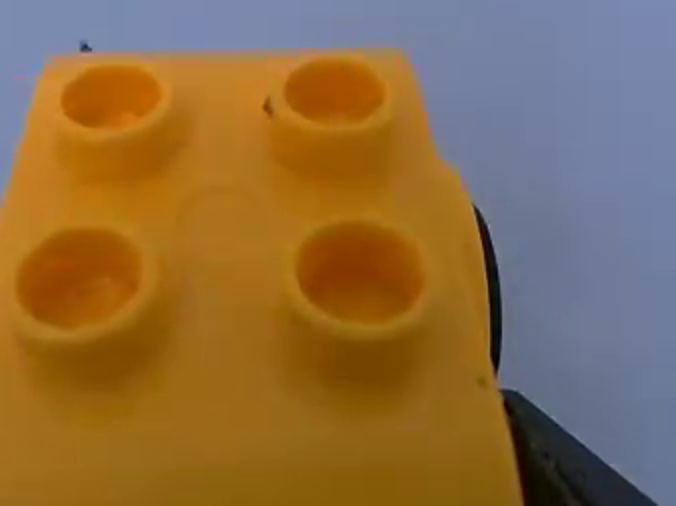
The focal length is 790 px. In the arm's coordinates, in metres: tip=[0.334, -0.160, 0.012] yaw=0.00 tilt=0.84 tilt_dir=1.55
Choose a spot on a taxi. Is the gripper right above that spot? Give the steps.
Taxi: at (217, 403)
Where the gripper would land: (244, 440)
Offset right in the picture: about -0.003 m
Offset up in the picture: about 0.002 m
Picture right, in the arm's axes = (cos(yaw), sin(yaw)) = (cos(0.00), sin(0.00)) = (1.000, 0.000)
Picture up, in the arm's axes = (-sin(yaw), cos(yaw)) = (0.000, 1.000)
Move = offset right * picture right + offset up * picture up = -0.003 * (1.000, 0.000) + 0.002 * (0.000, 1.000) = (-0.003, 0.002) m
Goal = tip + move = (0.334, -0.160) + (-0.003, 0.002) = (0.331, -0.158) m
Length of the move = sqrt((-0.003)^2 + 0.002^2) = 0.004 m
Lined up (within 0.02 m)? 0.004 < 0.02, so yes
